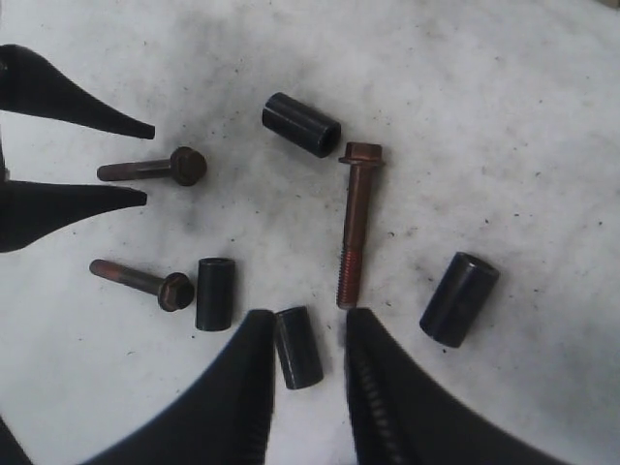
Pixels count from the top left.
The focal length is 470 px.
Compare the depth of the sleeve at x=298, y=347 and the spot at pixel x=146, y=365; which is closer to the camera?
The sleeve at x=298, y=347
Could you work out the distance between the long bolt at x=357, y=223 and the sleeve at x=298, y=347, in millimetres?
Around 61 millimeters
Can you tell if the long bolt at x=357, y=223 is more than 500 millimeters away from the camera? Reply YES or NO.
NO
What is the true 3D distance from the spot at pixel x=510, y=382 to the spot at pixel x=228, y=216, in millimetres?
Around 147 millimeters
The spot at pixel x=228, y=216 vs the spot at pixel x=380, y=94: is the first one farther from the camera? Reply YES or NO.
YES
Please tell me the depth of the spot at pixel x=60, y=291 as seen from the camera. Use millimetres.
Around 297 millimeters
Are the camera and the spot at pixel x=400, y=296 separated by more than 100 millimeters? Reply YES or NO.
YES
